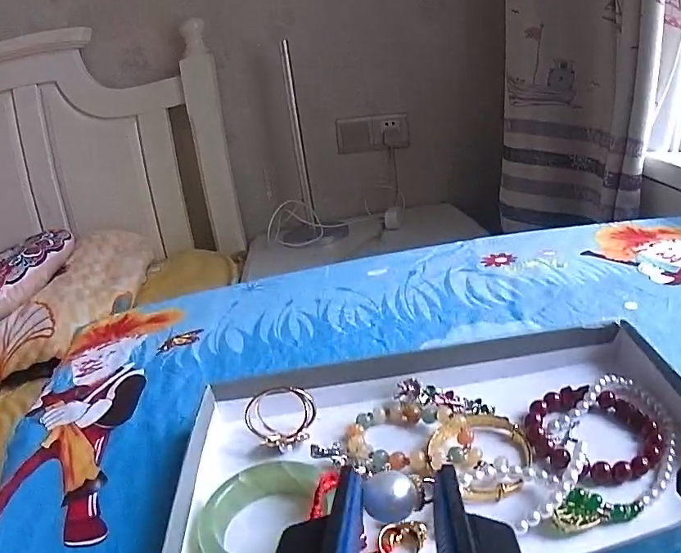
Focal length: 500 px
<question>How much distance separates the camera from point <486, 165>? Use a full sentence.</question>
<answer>The distance from the camera to point <486, 165> comes out to 1261 mm.</answer>
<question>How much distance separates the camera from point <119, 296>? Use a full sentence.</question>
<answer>The distance from the camera to point <119, 296> comes out to 940 mm.</answer>
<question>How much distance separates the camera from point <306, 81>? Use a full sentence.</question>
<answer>The distance from the camera to point <306, 81> comes out to 1144 mm.</answer>
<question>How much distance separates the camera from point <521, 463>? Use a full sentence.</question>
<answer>The distance from the camera to point <521, 463> comes out to 251 mm.</answer>
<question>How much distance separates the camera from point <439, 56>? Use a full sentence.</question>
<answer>The distance from the camera to point <439, 56> comes out to 1148 mm.</answer>
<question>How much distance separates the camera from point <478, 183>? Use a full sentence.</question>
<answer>The distance from the camera to point <478, 183> comes out to 1275 mm.</answer>
